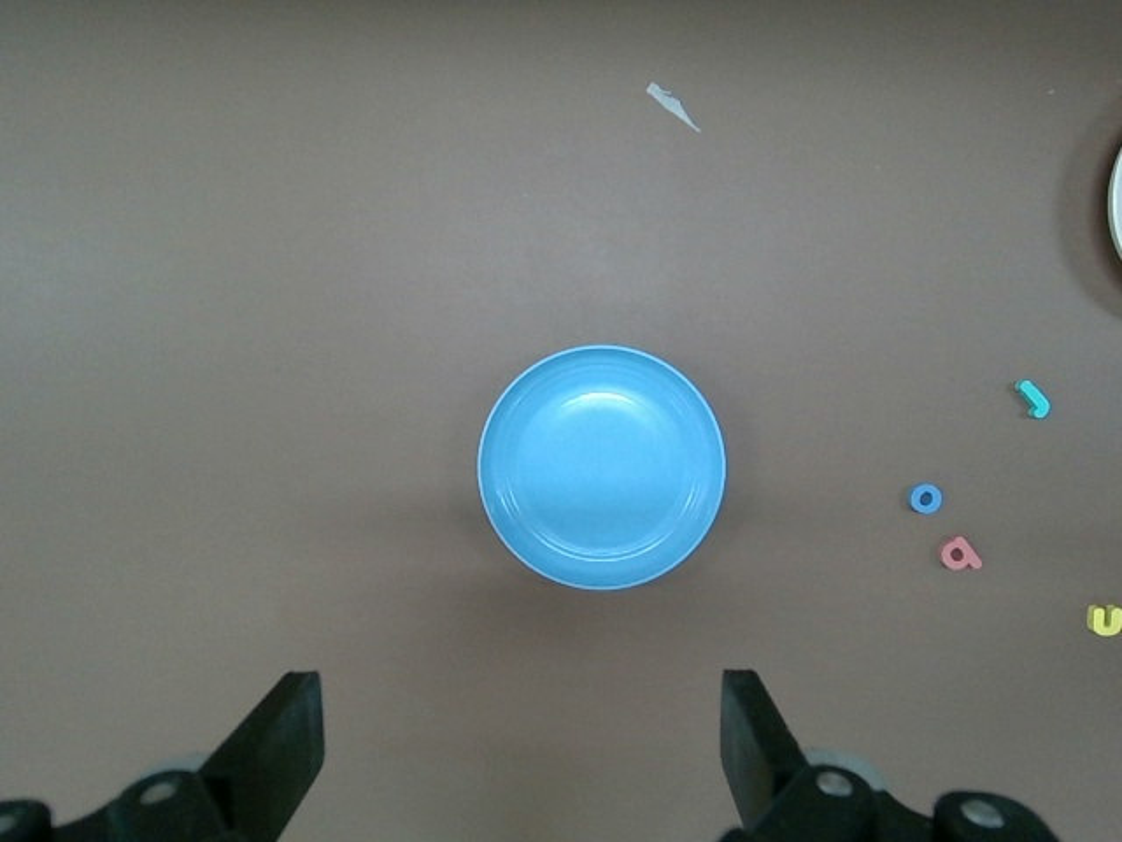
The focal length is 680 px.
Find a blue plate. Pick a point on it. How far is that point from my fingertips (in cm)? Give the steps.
Where the fingertips would meet: at (523, 685), depth ≈ 16.4 cm
Blue plate: at (602, 448), depth ≈ 55.6 cm
Forward = object depth - fingertip depth = 55.6 - 16.4 = 39.2 cm
Right of the fingertips ≈ 4.0 cm
Down from the fingertips ≈ -4.6 cm
Total distance = sqrt(forward^2 + right^2 + down^2) = sqrt(39.2^2 + 4.0^2 + (-4.6)^2) = 39.7 cm
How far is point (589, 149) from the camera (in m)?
0.539
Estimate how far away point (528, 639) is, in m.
0.577
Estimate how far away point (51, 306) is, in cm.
56.4
